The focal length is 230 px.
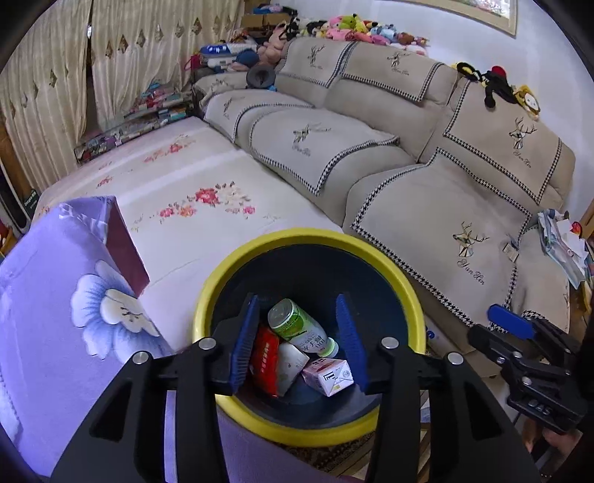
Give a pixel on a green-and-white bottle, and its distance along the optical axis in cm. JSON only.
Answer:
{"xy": [297, 327], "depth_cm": 32.6}

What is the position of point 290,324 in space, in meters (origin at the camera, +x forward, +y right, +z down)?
(0.320, -0.006, 0.115)

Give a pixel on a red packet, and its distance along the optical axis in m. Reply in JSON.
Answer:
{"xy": [264, 356], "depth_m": 0.307}

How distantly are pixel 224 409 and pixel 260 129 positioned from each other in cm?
117.6

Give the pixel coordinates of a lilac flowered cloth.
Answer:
(55,297)

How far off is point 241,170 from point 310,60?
3.372 ft

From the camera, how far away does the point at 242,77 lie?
1471mm

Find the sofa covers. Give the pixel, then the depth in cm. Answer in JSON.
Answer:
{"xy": [463, 193], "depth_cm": 74.0}

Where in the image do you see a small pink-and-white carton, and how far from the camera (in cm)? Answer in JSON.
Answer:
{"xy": [329, 375], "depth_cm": 25.4}

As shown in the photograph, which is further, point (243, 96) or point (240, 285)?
point (243, 96)

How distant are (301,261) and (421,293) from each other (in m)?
0.562

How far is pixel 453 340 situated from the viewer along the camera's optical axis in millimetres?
602

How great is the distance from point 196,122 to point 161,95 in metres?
0.669

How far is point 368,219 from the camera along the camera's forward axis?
28.61 inches

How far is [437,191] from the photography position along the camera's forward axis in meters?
0.707

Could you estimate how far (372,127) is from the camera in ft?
3.628

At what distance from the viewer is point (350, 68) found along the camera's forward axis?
1096mm

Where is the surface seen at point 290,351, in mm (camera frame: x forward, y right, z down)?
(327, -7, 165)

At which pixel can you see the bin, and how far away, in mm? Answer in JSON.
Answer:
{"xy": [237, 271], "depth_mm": 242}

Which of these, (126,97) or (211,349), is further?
(126,97)

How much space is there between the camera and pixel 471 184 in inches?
30.26

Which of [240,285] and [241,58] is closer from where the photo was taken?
[240,285]

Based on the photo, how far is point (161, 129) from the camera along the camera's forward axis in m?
1.620
